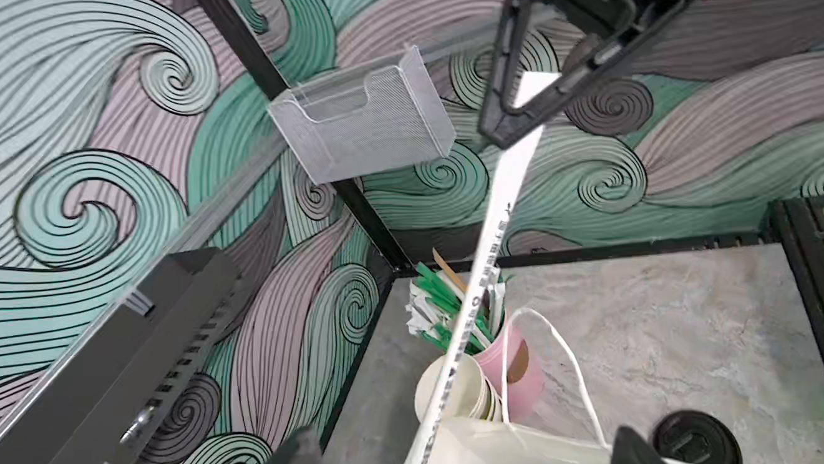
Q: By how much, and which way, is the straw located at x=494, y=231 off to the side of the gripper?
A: right by 1.5 cm
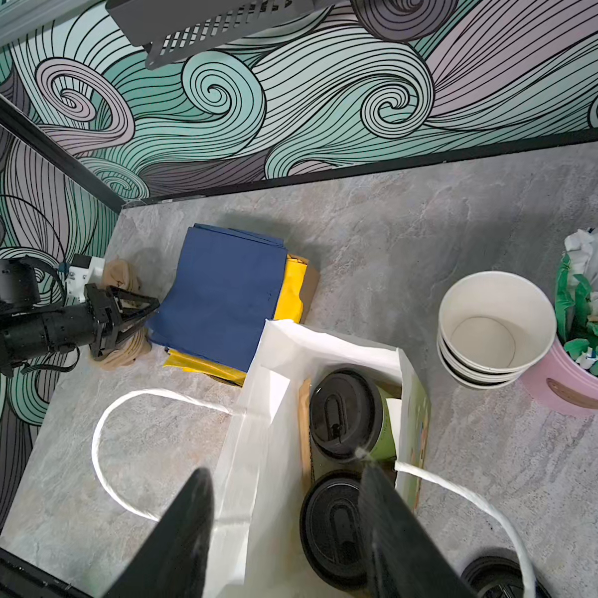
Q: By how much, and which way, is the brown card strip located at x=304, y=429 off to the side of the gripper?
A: right by 2.4 cm
